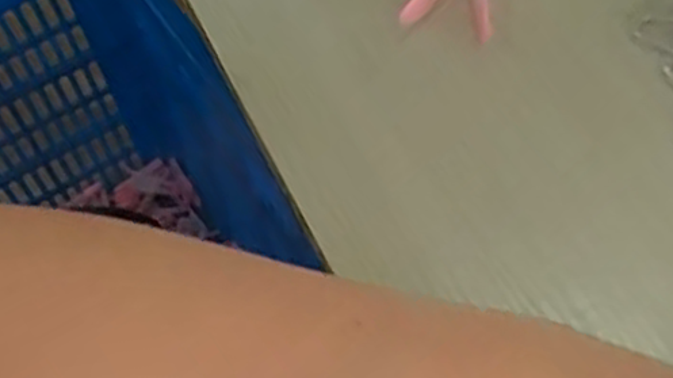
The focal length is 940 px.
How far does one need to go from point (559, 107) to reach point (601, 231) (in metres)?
0.053

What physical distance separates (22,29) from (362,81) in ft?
2.239

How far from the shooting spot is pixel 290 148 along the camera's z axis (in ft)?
1.126

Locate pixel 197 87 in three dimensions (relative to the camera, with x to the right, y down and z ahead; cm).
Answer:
(-16.1, -11.7, 109.4)

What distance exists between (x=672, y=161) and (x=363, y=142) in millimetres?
110

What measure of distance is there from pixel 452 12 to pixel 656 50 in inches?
3.09

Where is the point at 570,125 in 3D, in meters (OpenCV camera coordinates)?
(0.085, -0.023, 0.340)

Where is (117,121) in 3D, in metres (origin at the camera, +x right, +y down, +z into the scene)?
(-0.263, -0.081, 1.134)

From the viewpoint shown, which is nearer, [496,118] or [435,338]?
[435,338]

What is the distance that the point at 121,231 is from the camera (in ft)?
0.899

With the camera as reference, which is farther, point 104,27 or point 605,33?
point 104,27

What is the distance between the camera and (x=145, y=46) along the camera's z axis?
103.0 centimetres

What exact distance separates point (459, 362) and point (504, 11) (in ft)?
0.585

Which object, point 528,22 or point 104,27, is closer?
point 528,22

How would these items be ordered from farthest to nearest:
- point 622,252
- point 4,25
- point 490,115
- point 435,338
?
point 4,25
point 490,115
point 622,252
point 435,338

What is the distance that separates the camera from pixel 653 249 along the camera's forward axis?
1.024 feet

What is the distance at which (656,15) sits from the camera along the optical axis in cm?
36.2

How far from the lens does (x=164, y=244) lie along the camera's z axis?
10.61 inches

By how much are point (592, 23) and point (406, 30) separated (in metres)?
0.072

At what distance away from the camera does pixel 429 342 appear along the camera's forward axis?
240 mm

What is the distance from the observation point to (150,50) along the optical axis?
103.4 cm

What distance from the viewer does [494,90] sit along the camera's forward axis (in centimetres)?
34.9

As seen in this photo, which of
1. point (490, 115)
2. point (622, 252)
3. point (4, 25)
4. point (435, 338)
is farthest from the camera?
point (4, 25)
